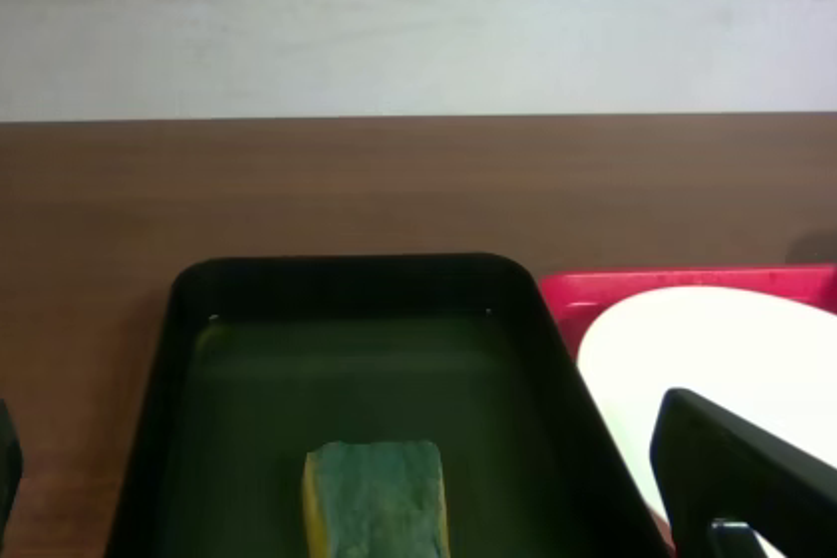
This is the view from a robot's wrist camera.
Question: For the white plate seen at (828, 385) to end up at the dark green tray seen at (353, 349), does it shift right or left?
Answer: left

Question: Would the fingertips end up short of the white plate seen at (828, 385) if the gripper moved forward exactly 100 mm?
Answer: yes

Question: For a robot that picked up the white plate seen at (828, 385), which way would it carry it to reach the sponge, left or right in the frame?
Answer: left

Question: Assuming the dark green tray seen at (353, 349) stays put, should the sponge be carried down or up in the picture to reach it?
Answer: up

Question: The sponge is the goal: which vertical direction on screen gets the white plate seen at (828, 385) there?
Answer: down

